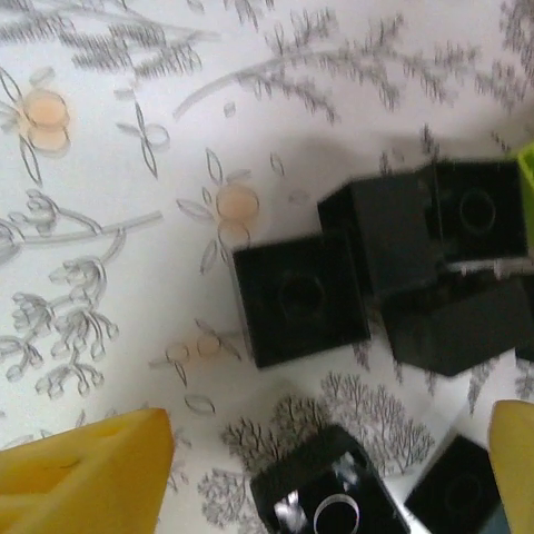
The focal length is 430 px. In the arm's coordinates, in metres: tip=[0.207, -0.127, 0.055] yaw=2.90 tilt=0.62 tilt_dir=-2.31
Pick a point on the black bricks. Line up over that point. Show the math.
Black bricks: pixel (303, 298)
Spot straight below the gripper: (285, 390)
Offset right in the image ≈ 0.000 m
Offset up in the image ≈ 0.028 m
Image right, in the arm's axes = (cos(yaw), sin(yaw)) = (cos(2.90), sin(2.90)) = (-0.971, 0.239)
Image up, in the arm's axes = (-sin(yaw), cos(yaw)) = (-0.239, -0.971)
Move = offset right · image right + offset up · image up = 0.000 · (-0.971, 0.239) + 0.028 · (-0.239, -0.971) = (-0.007, -0.027) m
Target = tip + move = (0.207, -0.127) + (-0.007, -0.027) = (0.200, -0.154) m
Length of the move = √((-0.007)² + (-0.027)²) = 0.028 m
Already lined up (within 0.02 m)? 0.028 ≥ 0.02, so no
